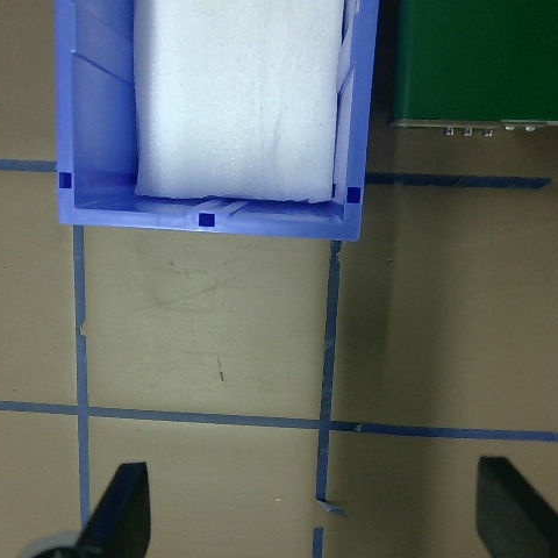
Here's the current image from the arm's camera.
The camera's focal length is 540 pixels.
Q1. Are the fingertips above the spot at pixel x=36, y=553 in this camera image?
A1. Yes.

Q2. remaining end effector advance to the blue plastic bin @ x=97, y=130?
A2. Something like 9.4 inches.

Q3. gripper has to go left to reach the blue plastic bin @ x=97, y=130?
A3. yes

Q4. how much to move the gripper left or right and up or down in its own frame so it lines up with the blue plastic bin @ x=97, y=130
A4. It's 5.3 inches left and 5.4 inches up.

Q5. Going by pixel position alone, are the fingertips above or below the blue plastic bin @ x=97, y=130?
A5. The fingertips appear below the blue plastic bin @ x=97, y=130 in the shot.

